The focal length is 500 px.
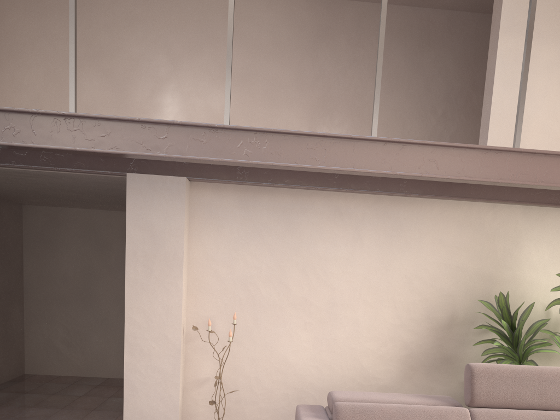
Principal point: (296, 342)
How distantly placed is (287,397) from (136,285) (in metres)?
1.38

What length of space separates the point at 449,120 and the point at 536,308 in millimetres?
2642

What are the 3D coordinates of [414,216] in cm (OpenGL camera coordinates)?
(88, 94, -370)

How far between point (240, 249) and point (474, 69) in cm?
363

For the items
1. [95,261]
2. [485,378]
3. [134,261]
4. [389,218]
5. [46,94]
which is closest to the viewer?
[485,378]

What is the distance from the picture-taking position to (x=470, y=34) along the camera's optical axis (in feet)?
17.3

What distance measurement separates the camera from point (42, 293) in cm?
596

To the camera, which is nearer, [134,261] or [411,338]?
[134,261]

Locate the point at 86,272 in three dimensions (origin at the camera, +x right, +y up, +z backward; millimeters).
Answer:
(-2530, 839, -5954)

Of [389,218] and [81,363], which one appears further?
[81,363]

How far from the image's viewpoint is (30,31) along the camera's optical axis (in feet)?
16.5

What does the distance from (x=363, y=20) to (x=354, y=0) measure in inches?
8.5

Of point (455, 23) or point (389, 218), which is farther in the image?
point (455, 23)

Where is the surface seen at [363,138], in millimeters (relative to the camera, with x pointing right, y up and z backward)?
(391, 1188, -2889)

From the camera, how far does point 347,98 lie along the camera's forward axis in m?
5.28

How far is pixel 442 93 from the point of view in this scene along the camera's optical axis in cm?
533

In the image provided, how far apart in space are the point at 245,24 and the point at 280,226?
288 centimetres

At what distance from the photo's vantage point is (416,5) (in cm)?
517

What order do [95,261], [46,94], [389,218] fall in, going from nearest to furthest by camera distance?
[389,218]
[46,94]
[95,261]

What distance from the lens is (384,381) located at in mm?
3863

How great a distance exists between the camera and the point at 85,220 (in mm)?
5869

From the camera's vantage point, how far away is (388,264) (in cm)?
374

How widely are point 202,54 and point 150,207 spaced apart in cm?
270
